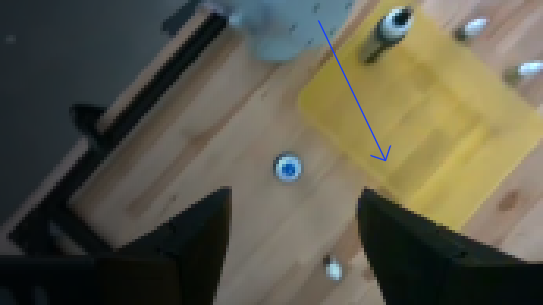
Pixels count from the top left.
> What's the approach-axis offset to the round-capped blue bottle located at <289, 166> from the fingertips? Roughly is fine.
0.27 m
